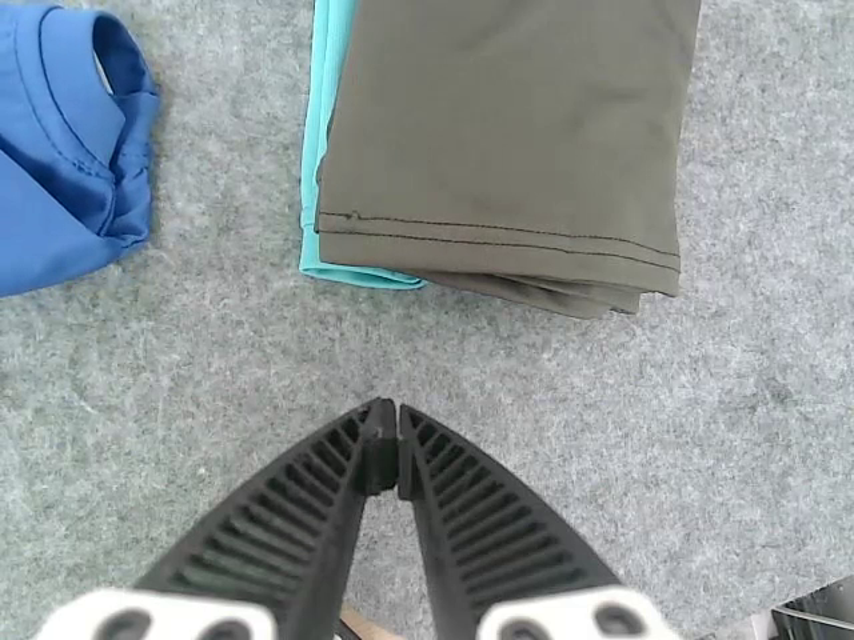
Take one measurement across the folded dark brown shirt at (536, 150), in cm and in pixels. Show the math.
Physical size: about 16.1 cm
Edges: (305, 132), (677, 162)
Size in the image = sqrt((677 - 305)^2 + (162 - 132)^2) = 373 px
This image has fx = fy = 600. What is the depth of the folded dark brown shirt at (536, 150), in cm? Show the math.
Depth = focal length * physical size / size in the image = 600 * 16.1 / 373 = 25.9 cm
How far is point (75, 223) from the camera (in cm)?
21.9
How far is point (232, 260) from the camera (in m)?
0.251
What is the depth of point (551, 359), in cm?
28.4
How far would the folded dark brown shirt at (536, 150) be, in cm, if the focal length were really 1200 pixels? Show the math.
Depth = focal length * physical size / size in the image = 1200 * 16.1 / 373 = 51.8 cm
